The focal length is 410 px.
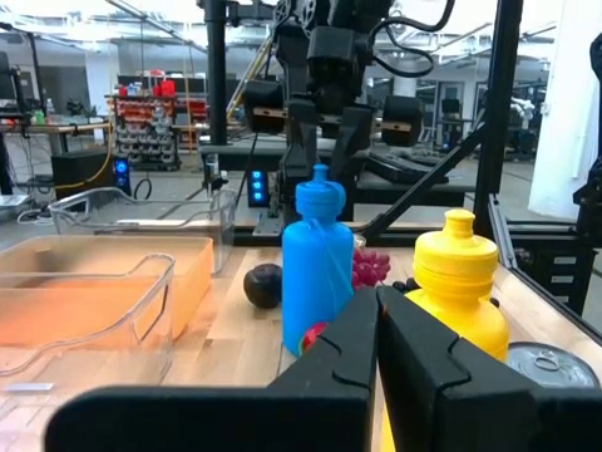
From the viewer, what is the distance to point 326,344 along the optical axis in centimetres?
7.1

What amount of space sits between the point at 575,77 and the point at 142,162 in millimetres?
4680

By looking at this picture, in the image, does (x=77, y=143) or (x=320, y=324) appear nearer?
(x=320, y=324)

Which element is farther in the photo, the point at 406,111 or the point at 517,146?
the point at 517,146

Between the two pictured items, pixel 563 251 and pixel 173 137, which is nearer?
pixel 563 251

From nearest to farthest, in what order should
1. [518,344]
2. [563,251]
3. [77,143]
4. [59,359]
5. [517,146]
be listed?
[518,344]
[59,359]
[563,251]
[517,146]
[77,143]

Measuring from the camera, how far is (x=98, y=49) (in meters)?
4.891

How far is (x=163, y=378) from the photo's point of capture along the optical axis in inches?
15.99

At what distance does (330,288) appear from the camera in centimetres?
39.2

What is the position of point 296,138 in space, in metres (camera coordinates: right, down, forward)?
(-0.004, -0.093, 0.439)

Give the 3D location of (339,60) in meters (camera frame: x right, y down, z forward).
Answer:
(0.037, -0.159, 0.390)

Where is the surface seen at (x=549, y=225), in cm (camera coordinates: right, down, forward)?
(55.0, -0.1, 84.5)

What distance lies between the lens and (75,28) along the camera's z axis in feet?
15.703

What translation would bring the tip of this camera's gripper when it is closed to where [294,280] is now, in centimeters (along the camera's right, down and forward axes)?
(-2.6, 3.3, 29.1)

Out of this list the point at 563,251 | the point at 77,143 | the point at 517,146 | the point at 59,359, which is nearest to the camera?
the point at 59,359

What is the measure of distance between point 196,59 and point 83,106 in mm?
1465

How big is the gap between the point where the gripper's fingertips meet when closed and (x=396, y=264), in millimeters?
604

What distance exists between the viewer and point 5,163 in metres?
4.683

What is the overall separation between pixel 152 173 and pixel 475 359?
552.3 cm

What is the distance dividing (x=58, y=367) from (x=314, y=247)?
0.284 m

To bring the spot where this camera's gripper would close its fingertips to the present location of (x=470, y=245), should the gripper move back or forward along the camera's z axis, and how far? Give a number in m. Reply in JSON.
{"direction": "forward", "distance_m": 0.110}

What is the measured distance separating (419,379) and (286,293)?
35.1 cm

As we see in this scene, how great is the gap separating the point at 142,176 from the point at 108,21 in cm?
174.4

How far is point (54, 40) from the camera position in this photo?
15.936 ft

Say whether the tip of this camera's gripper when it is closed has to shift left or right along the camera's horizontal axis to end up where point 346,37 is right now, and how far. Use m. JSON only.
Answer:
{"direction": "right", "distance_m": 0.024}

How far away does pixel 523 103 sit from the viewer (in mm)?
4396

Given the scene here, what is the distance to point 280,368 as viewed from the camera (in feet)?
1.357
